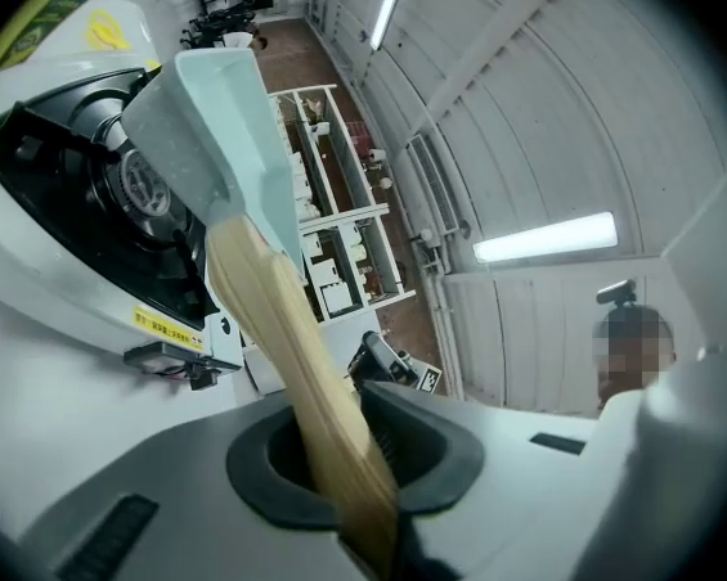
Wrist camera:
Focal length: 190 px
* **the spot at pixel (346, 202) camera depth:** 2.55 meters
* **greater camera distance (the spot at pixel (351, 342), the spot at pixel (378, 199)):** the spot at pixel (378, 199)
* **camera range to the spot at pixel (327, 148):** 2.47 meters
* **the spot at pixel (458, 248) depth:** 2.45 meters
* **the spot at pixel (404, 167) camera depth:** 2.41 meters
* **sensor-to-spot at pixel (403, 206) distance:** 2.74 meters
